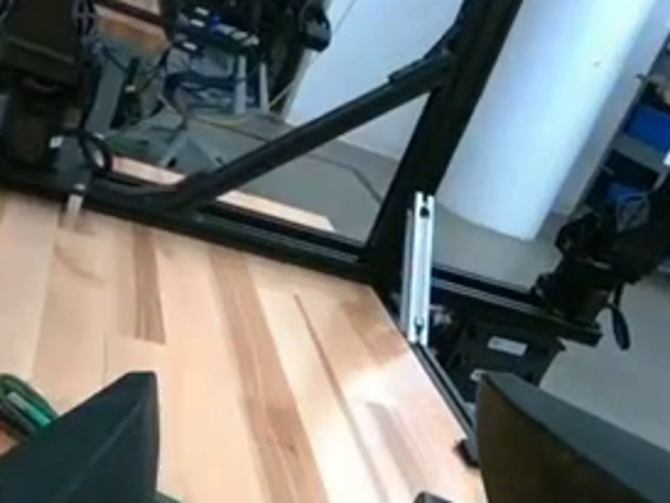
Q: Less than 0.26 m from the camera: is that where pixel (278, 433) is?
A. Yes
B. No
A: B.
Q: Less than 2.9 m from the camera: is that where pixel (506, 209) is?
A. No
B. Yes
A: A.
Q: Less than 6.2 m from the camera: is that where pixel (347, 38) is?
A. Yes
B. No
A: A.
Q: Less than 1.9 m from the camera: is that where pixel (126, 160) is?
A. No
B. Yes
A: B.
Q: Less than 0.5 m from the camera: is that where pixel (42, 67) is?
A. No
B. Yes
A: A.
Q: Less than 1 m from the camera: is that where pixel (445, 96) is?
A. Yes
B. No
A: A.
